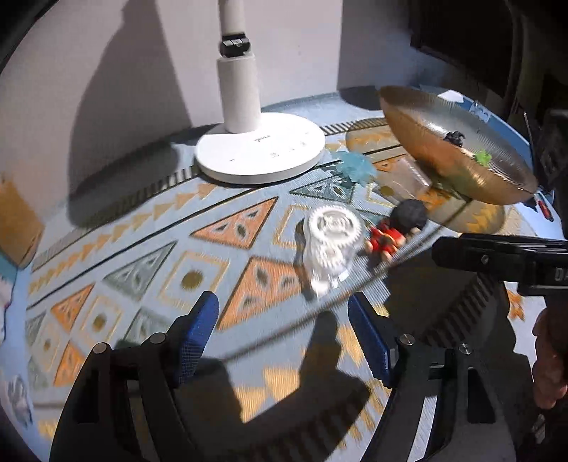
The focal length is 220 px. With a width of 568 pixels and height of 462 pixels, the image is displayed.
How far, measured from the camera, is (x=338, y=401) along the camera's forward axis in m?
0.099

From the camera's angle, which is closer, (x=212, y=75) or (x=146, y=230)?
(x=146, y=230)

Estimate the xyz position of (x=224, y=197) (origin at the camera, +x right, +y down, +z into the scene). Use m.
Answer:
(-0.055, -0.039, 0.203)

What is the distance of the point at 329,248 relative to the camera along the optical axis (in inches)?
5.84

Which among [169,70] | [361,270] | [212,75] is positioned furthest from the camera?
[212,75]

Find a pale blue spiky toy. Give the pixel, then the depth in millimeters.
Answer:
[355,167], 201 millimeters

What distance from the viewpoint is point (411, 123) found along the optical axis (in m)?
0.163

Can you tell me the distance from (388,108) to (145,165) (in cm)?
31.8

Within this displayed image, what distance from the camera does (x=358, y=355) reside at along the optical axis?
116 mm

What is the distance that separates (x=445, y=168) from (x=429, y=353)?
185mm

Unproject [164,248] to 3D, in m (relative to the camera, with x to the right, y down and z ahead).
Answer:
(-0.101, 0.010, 0.169)

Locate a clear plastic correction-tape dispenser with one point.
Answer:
(328,249)

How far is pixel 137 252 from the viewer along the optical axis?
16.7 cm

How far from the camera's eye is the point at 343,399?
0.325ft

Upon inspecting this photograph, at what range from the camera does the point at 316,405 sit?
9.8 cm

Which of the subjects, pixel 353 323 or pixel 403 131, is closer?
pixel 353 323

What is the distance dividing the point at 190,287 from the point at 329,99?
1.252 ft

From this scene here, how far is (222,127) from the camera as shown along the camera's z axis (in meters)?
0.263

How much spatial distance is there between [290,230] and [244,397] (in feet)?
0.421
